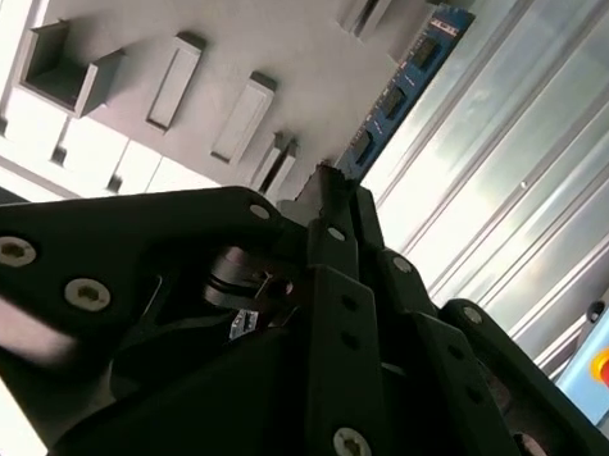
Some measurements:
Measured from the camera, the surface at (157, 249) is 0.093 m away.
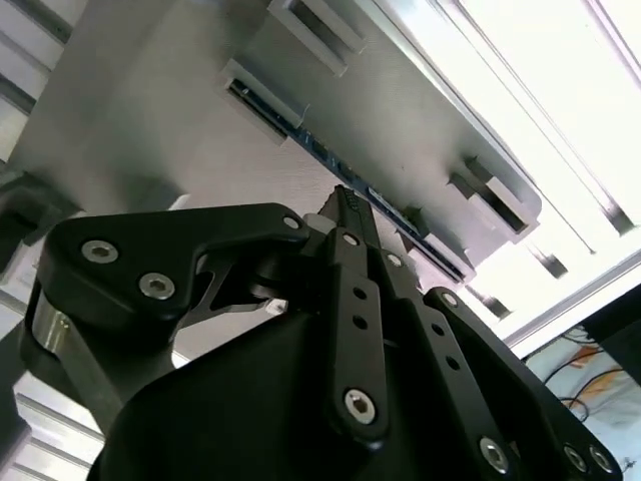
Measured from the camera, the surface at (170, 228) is 0.092 m away.
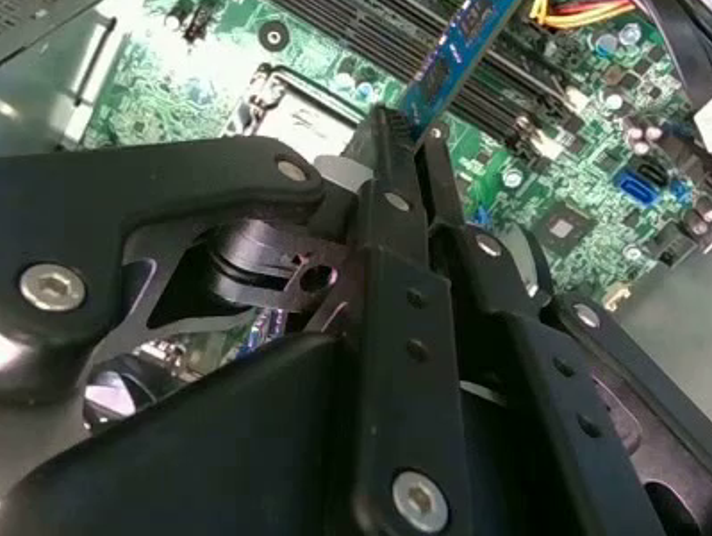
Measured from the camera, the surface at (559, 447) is 0.083 m away.
